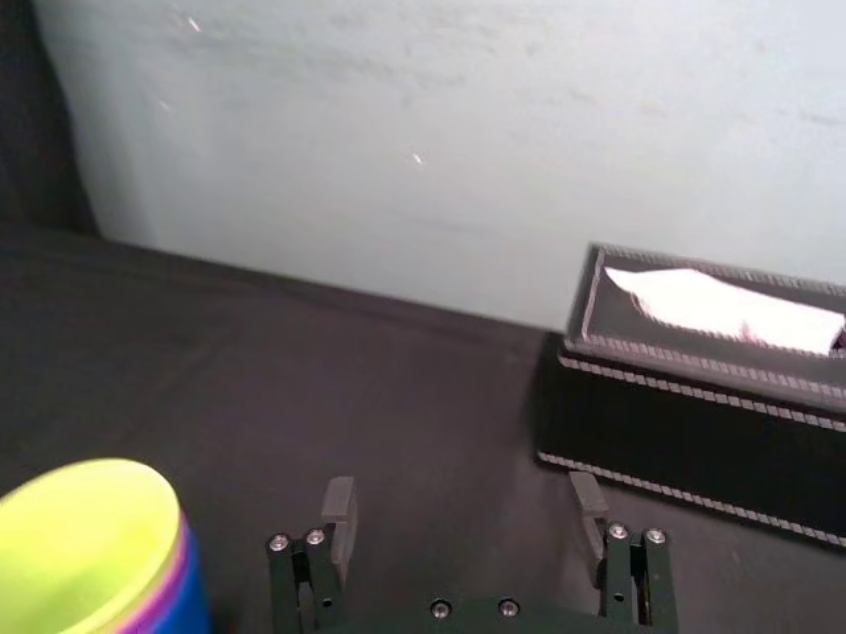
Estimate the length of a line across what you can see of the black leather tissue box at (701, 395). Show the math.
True size ≈ 14.2 cm
Opposite edges: (683, 501), (725, 266)
Apparent size = √((725 − 683)² + (501 − 266)²) = 239 px
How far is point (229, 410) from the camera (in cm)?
35.3
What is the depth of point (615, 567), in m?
0.143
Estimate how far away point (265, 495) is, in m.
0.298
